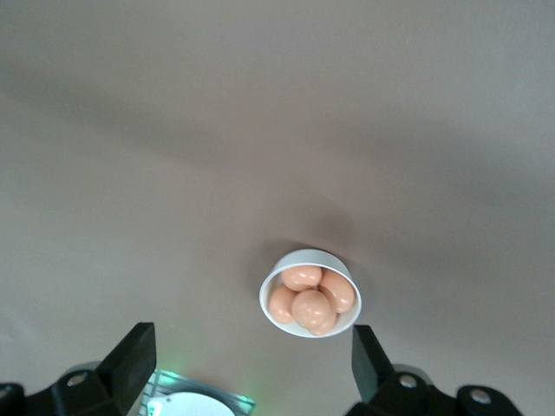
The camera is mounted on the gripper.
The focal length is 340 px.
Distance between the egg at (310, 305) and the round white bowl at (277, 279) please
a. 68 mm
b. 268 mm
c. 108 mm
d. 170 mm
a.
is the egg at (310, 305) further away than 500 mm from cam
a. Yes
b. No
b.
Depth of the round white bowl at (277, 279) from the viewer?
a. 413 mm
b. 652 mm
a.
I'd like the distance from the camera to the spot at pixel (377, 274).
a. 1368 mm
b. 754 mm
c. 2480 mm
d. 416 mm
d.
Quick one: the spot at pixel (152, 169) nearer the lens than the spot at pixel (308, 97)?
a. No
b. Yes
a.
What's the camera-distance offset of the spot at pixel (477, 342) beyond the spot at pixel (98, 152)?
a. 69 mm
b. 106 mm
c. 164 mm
a.
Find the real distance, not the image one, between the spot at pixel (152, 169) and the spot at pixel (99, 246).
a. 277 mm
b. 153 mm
b.
